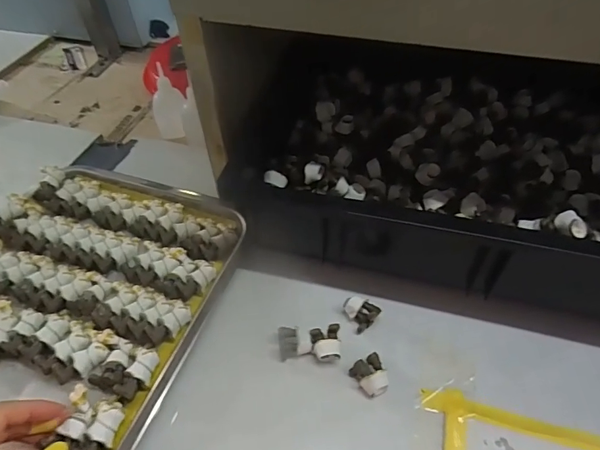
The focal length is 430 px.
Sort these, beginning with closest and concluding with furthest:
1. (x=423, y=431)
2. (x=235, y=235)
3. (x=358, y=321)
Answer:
(x=423, y=431) → (x=358, y=321) → (x=235, y=235)

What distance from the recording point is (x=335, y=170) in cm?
42.8

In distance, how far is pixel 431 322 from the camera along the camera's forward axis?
14.38 inches

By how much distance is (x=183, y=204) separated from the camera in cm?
45.7

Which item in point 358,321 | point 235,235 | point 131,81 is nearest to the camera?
point 358,321

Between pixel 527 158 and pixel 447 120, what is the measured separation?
100 mm

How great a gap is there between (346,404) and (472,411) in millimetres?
95

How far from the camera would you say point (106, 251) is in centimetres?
40.4

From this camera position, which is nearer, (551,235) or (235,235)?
(551,235)

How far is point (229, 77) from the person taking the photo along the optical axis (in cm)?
35.9

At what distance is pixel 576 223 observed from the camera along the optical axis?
0.329m

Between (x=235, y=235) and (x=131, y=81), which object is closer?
(x=235, y=235)

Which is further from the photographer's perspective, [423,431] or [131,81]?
[131,81]

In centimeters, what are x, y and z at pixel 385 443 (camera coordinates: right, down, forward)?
(6.4, 16.2, 31.7)

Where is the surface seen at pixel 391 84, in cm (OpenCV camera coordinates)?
(11.4, -17.4, 52.6)

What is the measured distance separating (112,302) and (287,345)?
156 millimetres

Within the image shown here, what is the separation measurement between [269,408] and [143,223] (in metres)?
0.221

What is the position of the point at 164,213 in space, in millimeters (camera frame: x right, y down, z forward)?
(-139, -12, 436)

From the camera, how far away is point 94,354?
0.338 m

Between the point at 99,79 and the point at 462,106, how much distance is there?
555mm

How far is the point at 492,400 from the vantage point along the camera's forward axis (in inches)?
12.89

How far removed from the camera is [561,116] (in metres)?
0.501

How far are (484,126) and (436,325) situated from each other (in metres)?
0.247
